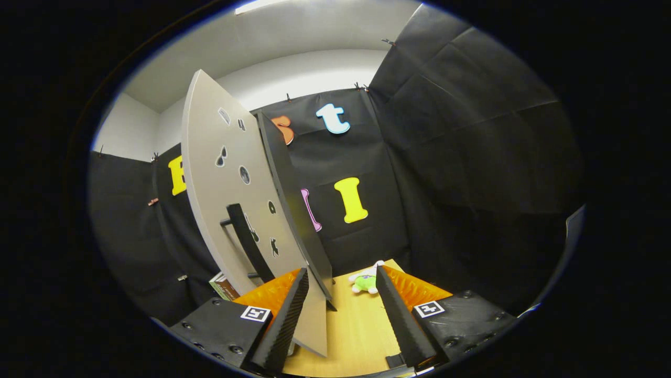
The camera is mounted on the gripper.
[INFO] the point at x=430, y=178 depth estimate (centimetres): 74.5
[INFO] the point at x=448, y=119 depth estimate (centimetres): 50.8
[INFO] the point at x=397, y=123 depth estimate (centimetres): 87.1
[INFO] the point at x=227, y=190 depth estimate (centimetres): 22.7
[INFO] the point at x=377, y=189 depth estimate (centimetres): 102.7
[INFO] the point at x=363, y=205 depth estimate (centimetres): 100.9
